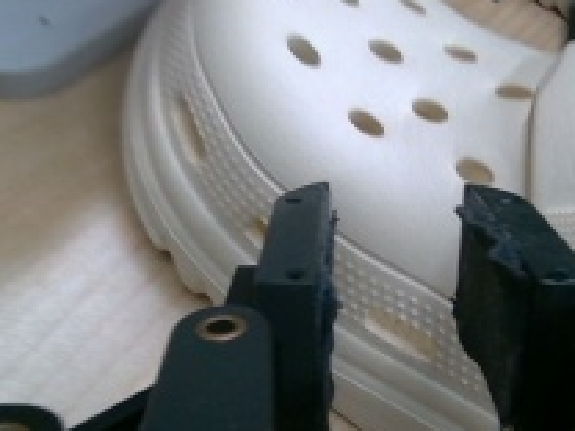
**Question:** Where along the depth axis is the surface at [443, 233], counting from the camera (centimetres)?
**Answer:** 11.6 cm

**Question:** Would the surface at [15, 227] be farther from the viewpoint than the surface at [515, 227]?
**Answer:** Yes

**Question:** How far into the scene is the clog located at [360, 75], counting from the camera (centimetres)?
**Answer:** 14.2 cm

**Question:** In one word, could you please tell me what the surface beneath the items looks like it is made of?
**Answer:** Wood

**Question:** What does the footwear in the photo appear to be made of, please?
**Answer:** Moulded foam or rubber

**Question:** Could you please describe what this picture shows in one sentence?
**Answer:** A black two-fingered gripper is positioned over a white clog with ventilation holes, which rests on a pale wood-look surface beside part of a blue-grey object.

